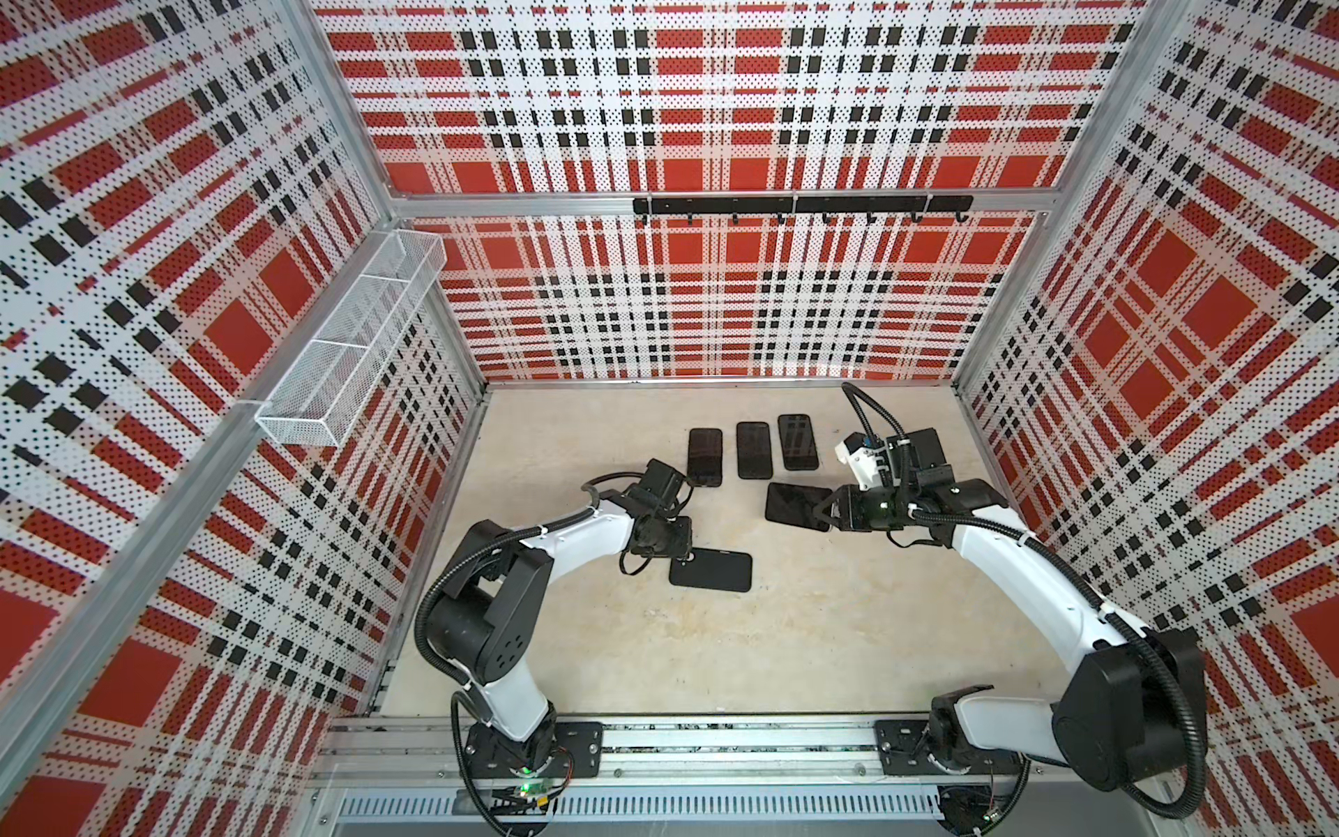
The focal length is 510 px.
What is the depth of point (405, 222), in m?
0.92
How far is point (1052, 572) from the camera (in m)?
0.49
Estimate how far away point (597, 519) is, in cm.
61.8
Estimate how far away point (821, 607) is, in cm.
89.0
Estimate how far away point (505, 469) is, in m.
1.08
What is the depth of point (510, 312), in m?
1.12
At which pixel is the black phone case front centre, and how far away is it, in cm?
(754, 455), 110.3 cm
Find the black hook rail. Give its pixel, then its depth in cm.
(643, 208), 89.5 cm
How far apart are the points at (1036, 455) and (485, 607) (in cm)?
102.0
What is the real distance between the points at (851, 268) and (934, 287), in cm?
18.9
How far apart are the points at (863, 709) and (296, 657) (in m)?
0.83
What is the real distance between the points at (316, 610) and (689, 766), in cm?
59.3
